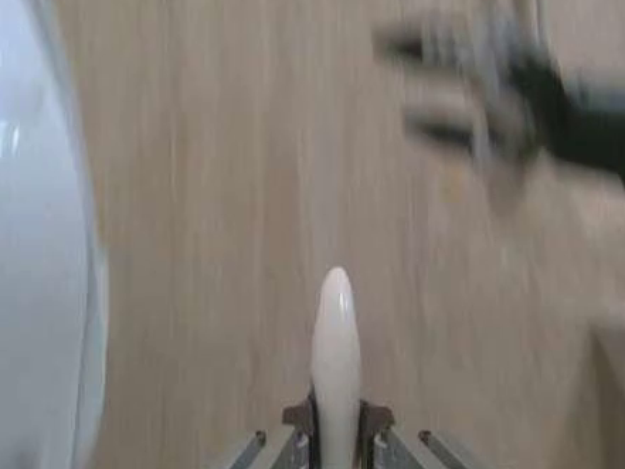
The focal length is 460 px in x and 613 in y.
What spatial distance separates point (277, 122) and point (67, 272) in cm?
33.3

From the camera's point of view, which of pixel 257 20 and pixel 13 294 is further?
pixel 257 20

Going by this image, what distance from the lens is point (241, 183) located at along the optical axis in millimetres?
543

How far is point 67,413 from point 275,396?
0.296 m

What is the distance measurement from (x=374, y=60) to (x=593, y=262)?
0.898 ft

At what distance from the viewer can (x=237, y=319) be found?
1.738 ft

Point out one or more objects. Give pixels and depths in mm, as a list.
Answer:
- handle (335, 336): 190 mm

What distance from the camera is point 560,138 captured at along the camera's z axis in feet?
0.914

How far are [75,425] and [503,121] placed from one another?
0.295m

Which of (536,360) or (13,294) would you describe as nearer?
(13,294)

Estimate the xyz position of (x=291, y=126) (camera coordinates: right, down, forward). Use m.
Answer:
(-0.025, -0.092, 0.535)

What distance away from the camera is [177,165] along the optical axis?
1.863ft

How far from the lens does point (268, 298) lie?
522 millimetres

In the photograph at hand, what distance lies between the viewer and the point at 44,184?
231 millimetres

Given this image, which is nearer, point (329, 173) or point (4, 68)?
point (4, 68)

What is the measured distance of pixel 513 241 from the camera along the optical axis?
461mm

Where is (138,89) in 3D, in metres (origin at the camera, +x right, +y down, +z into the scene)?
(-0.221, -0.136, 0.593)

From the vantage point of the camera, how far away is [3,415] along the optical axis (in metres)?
0.206
